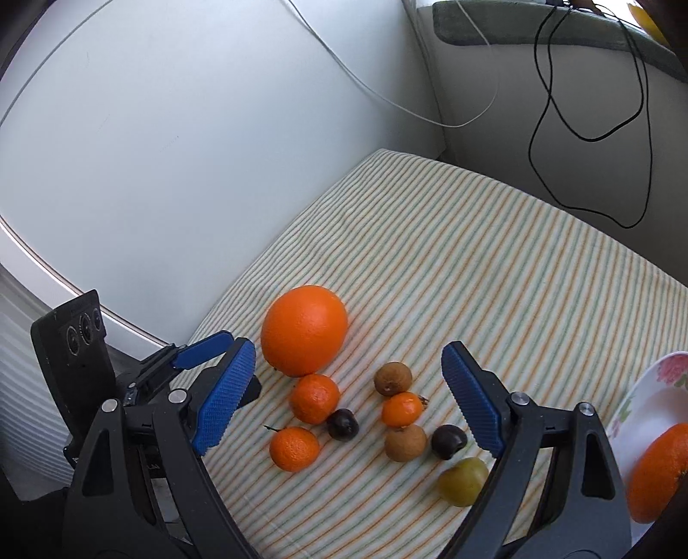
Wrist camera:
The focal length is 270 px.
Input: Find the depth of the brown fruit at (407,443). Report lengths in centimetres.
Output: Around 13.1 centimetres.
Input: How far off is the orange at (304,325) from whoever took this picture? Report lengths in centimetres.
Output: 17.9 centimetres or so.
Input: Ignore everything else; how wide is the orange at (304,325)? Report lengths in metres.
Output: Somewhere near 0.060 metres.
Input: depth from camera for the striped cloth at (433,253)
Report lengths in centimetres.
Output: 22.4 centimetres or so.
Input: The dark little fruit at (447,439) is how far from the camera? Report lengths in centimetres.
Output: Its depth is about 12.8 centimetres.
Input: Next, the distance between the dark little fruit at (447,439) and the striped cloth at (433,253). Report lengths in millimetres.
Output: It comes to 152 millimetres.
